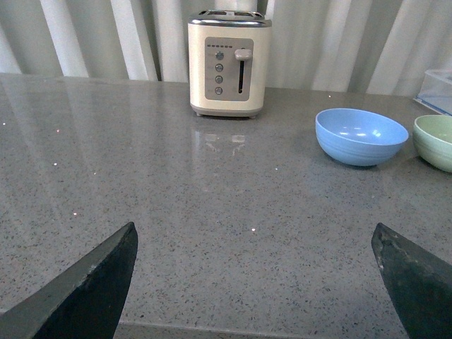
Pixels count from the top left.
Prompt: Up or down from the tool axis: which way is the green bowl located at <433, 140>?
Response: down

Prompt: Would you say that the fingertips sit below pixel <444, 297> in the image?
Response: no

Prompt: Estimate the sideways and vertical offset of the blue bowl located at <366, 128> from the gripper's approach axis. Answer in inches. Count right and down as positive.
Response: (+9.0, +4.0)

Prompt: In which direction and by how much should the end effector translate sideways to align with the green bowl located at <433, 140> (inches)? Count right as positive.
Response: +11.6

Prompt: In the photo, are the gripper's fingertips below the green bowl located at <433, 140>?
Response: yes

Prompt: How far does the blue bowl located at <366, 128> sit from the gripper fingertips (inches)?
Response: 17.6

